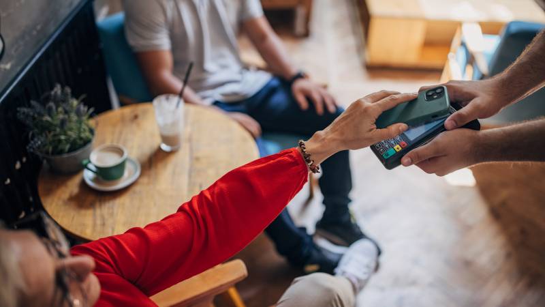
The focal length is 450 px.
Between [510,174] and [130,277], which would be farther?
[510,174]

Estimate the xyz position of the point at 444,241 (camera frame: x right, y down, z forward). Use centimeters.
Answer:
(69, 35, 181)

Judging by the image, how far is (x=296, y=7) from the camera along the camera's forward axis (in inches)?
121

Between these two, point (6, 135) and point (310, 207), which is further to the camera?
point (310, 207)

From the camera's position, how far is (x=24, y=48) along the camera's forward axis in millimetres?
1301

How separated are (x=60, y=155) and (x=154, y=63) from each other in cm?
51

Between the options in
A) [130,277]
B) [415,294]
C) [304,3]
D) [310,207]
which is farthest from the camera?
[304,3]

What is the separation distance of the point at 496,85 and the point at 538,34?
22cm

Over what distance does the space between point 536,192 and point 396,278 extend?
853 mm

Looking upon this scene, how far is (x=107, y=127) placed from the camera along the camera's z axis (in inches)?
55.6

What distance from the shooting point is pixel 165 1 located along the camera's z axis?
1541mm

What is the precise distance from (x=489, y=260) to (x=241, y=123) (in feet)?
3.59

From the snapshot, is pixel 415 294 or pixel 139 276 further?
pixel 415 294

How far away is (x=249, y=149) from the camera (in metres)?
1.35

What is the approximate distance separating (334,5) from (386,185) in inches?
78.9

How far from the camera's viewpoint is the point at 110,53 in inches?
64.7

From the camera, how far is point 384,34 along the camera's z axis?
8.91 ft

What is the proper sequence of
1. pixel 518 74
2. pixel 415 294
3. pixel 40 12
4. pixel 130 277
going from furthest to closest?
pixel 415 294 > pixel 40 12 > pixel 518 74 > pixel 130 277

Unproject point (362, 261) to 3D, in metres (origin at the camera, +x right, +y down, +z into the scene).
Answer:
(0.32, 0.39, 1.63)

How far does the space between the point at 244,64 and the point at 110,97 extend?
24.1 inches

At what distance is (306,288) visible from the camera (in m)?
1.05

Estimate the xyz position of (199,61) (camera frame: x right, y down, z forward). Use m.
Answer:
(-0.27, -0.35, 1.71)

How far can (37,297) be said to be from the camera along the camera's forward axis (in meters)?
0.62
